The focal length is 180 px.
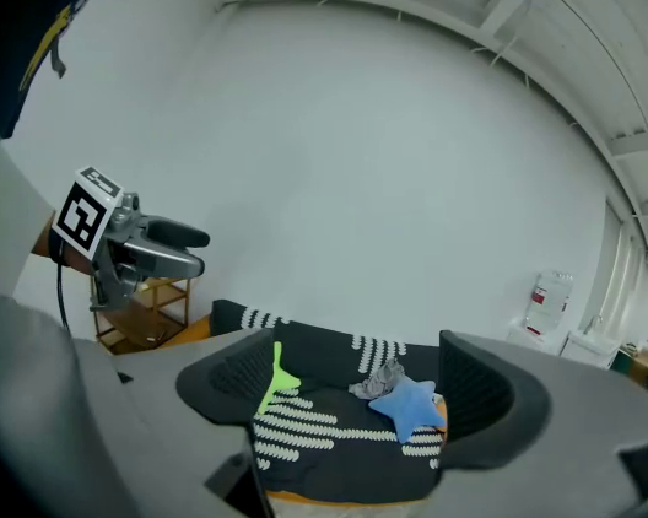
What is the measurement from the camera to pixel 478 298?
92.2 centimetres

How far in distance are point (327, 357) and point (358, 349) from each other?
0.597 ft

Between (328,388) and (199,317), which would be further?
(199,317)

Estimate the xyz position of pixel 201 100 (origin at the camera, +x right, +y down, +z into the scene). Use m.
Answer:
(-0.872, -1.023, 0.894)

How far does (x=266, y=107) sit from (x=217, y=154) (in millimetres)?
397

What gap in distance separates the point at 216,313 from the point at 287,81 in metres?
1.429

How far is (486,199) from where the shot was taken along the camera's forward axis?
0.810 m

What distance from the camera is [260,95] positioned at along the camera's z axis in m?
0.857

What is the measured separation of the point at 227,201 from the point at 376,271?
916 millimetres

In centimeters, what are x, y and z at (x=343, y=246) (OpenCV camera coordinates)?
(9.8, -6.6, 95.8)

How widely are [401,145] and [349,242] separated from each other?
23.94 inches

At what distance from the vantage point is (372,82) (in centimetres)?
77.2

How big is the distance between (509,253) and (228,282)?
5.796 feet

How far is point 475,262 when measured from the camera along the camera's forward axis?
88.5 centimetres

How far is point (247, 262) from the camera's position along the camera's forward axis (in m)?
1.032

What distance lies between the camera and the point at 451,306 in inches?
37.43

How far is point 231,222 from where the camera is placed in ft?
3.292

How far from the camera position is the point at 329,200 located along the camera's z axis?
92.5 centimetres

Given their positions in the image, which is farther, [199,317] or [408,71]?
[199,317]

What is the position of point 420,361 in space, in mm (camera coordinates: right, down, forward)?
(551, 629, 954)
